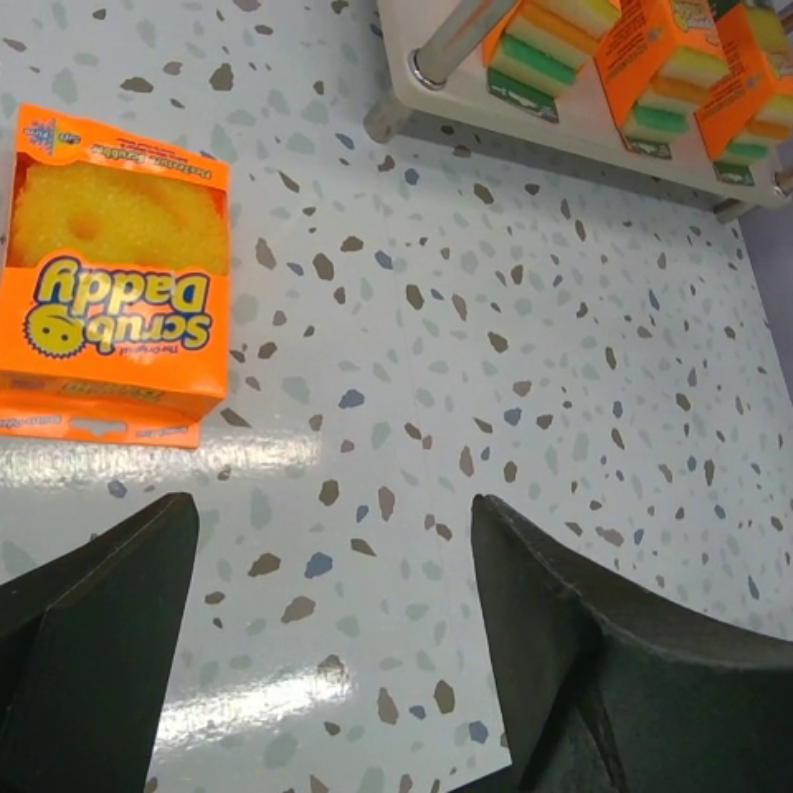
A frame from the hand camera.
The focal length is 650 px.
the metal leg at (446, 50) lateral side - Right
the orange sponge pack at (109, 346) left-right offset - Left 0.108 m
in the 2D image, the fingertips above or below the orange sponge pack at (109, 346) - Below
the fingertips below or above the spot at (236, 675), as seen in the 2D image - Above
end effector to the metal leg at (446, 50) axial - 0.342 m
